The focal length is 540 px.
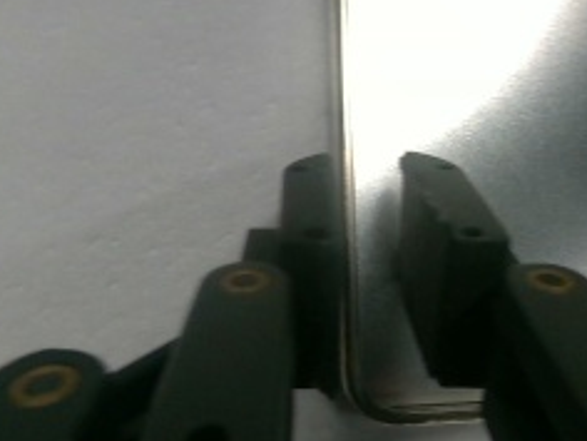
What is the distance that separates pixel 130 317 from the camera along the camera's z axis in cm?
10.3

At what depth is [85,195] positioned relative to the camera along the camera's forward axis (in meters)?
0.106

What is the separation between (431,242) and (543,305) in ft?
0.064

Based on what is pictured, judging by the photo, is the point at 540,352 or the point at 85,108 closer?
the point at 540,352

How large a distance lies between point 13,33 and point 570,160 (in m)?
0.117

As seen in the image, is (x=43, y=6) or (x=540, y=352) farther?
(x=43, y=6)

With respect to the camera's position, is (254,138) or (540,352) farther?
(254,138)

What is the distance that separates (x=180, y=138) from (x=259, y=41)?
26mm

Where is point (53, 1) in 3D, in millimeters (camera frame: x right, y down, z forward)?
(-47, -43, 112)

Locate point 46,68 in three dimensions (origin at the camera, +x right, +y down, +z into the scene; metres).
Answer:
(-0.048, -0.029, 0.110)

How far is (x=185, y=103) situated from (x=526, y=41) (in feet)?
0.249

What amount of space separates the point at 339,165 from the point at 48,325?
63mm

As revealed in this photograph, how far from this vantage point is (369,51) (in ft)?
0.380

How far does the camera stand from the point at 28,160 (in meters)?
0.106

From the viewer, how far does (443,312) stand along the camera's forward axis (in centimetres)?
7.4

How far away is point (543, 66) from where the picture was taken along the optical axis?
4.67 inches

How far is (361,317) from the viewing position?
0.349ft

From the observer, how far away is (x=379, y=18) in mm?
117

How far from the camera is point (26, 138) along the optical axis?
0.351 ft

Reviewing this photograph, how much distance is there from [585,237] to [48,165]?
0.111 meters

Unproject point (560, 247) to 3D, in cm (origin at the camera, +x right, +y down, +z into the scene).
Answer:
(5.8, 0.6, 11.2)
